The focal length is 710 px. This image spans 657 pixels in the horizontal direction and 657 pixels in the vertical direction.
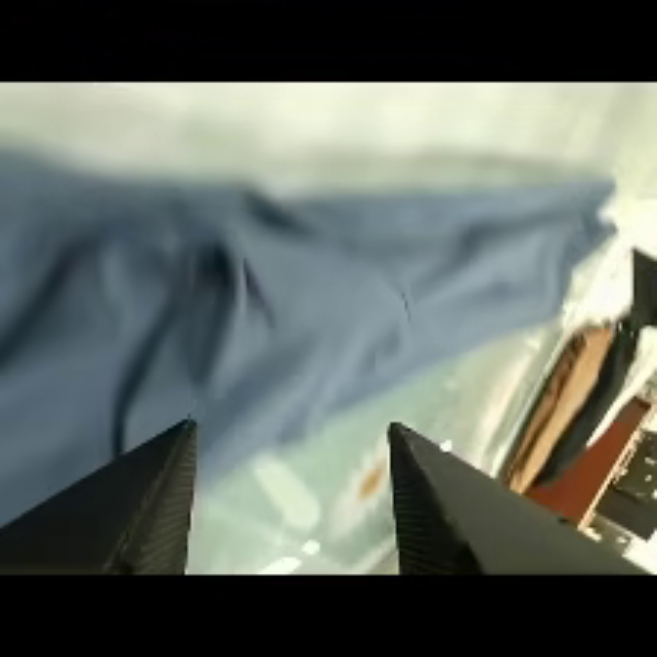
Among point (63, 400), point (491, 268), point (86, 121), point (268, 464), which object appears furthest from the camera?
point (491, 268)

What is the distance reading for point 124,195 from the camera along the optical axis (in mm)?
228

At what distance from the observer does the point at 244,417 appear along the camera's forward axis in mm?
374

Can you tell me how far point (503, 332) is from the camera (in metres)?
0.69

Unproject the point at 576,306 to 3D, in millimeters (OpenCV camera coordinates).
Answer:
(346, -43, 902)

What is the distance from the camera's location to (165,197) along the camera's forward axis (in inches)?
9.57

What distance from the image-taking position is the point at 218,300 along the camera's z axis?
11.80 inches

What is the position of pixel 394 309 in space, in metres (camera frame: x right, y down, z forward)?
(0.057, -0.020, 0.453)

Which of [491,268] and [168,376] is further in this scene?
[491,268]

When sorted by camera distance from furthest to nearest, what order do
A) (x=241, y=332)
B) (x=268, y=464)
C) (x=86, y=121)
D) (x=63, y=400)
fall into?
(x=268, y=464)
(x=241, y=332)
(x=63, y=400)
(x=86, y=121)

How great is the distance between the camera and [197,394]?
32.6cm

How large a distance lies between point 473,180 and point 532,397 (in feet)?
2.03

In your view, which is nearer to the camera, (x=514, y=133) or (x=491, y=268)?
(x=514, y=133)

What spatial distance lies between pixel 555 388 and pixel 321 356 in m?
0.74

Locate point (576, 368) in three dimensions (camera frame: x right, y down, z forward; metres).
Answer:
(0.400, 0.042, 1.042)

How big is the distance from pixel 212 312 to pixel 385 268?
0.464 ft

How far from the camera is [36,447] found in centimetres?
26.6

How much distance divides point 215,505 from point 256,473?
0.03m

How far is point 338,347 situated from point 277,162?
0.16 metres

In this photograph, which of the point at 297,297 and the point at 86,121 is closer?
the point at 86,121

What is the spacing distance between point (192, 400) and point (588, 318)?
2.719 feet

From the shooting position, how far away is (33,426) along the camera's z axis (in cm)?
25.8

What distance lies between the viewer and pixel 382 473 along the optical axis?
24.22 inches
